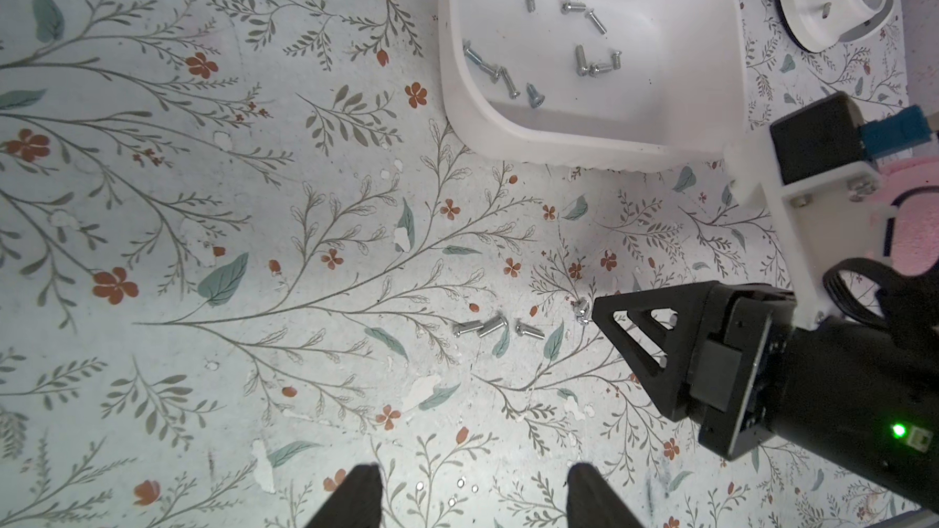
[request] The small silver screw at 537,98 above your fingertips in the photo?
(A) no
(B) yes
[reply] B
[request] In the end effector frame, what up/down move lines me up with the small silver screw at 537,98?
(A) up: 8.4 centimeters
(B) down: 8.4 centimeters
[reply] A
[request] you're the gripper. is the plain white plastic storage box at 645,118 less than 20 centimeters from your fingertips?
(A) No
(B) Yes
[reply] A
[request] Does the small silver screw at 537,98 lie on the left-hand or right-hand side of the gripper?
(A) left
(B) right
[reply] B
